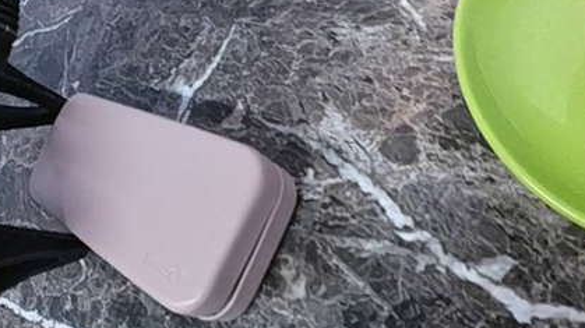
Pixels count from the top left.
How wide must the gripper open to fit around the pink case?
Something like 2.7 in.
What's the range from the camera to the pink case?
Somewhere near 7.4 in.
